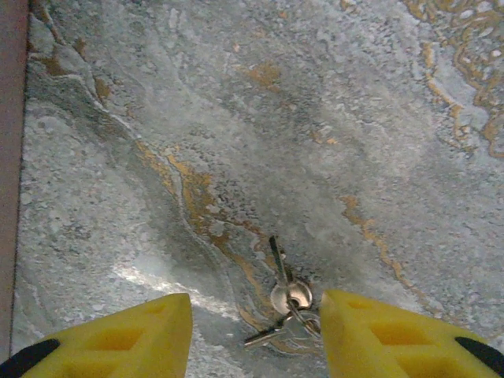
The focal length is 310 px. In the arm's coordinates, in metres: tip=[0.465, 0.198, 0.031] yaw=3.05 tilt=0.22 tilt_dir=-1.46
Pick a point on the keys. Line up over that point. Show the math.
Keys: at (287, 303)
Where the gripper would land: (257, 282)
Error right in the picture ≈ 0.010 m
Error up in the picture ≈ -0.008 m
Picture right, in the arm's axes = (cos(yaw), sin(yaw)) = (cos(3.05), sin(3.05)) = (-0.996, 0.091)
Picture up, in the arm's axes = (-sin(yaw), cos(yaw)) = (-0.091, -0.996)
Move = error right × picture right + error up × picture up = 0.010 × (-0.996, 0.091) + (-0.008) × (-0.091, -0.996) = (-0.009, 0.009) m
Goal = tip + move = (0.465, 0.198) + (-0.009, 0.009) = (0.456, 0.207) m
Distance to move = √((-0.009)² + 0.009²) = 0.013 m
Lined up already (within 0.02 m)? 0.013 < 0.02, so yes
